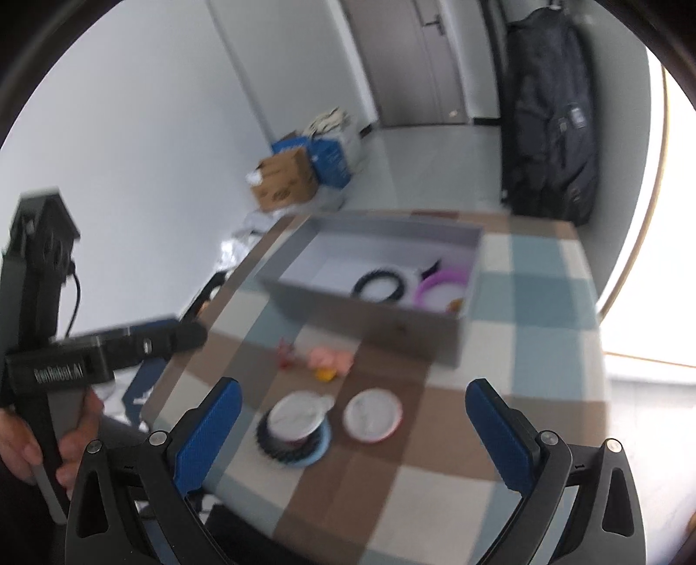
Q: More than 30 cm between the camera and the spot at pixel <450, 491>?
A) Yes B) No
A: B)
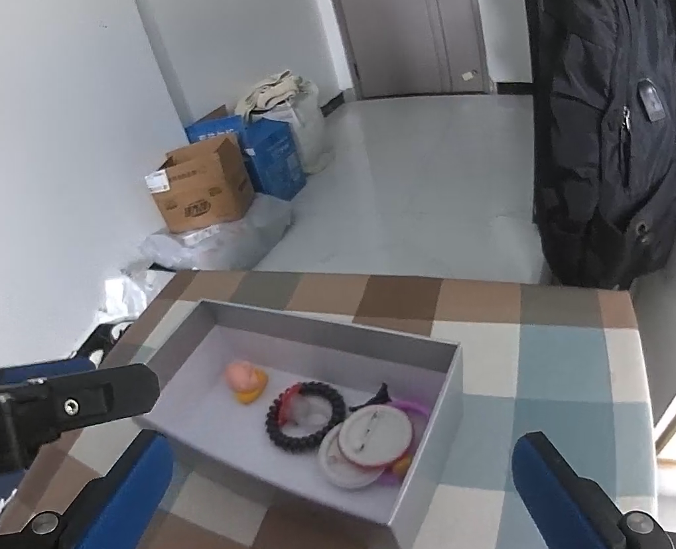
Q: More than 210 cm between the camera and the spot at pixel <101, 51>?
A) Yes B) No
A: B)
